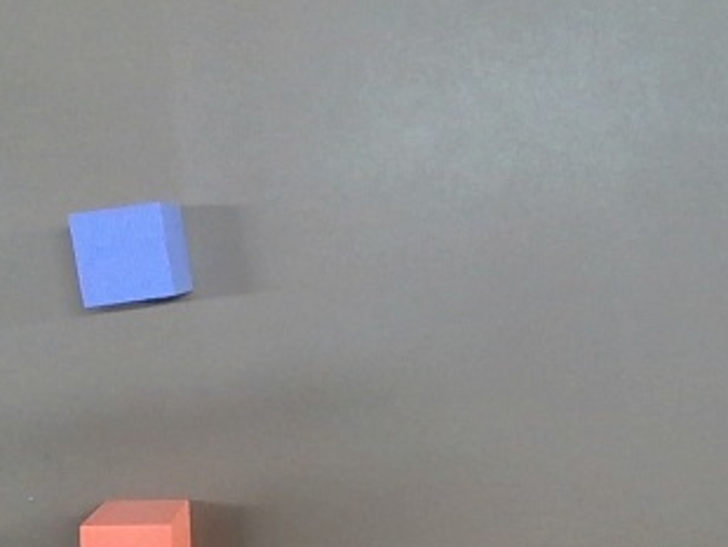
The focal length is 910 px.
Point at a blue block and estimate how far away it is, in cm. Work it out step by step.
Location: (127, 250)
Endpoints: (76, 261), (185, 247)
Span in the image = √((185 − 76)² + (261 − 247)²) = 110 px
Real span ≈ 7.1 cm
Depth = focal length × real span ÷ span in the image = 910 × 7.1 ÷ 110 = 58.7 cm
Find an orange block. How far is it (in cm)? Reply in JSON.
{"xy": [137, 543], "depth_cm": 61.1}
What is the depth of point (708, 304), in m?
0.635
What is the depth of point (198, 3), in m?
0.609
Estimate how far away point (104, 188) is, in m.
0.631
